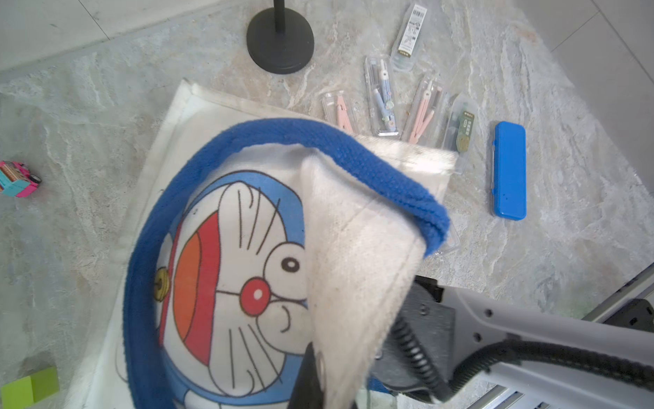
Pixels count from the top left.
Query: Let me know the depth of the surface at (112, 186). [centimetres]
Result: I'd say 31.9 cm.
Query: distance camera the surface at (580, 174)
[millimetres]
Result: Depth: 428 mm.
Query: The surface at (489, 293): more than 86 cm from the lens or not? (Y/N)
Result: N
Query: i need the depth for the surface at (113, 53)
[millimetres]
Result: Around 363 mm.
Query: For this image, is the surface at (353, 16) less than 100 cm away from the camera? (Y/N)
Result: Y
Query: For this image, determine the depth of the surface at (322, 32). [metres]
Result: Depth: 0.420 m.
